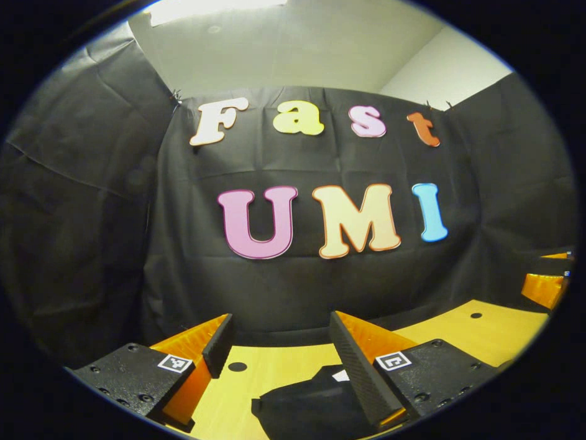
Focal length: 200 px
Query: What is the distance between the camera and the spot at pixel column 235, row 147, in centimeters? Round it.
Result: 76 cm
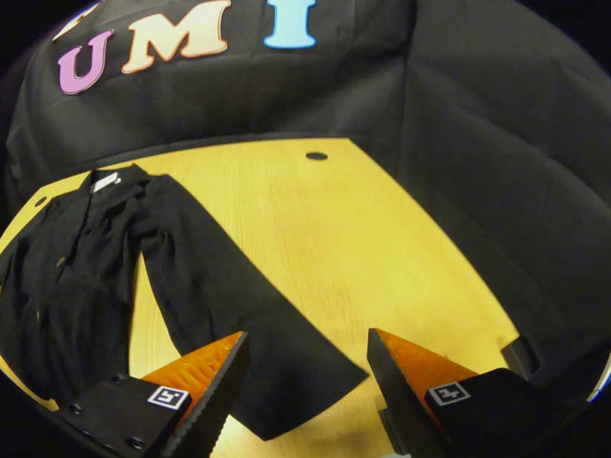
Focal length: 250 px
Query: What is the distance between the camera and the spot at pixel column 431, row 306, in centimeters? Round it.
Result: 24 cm
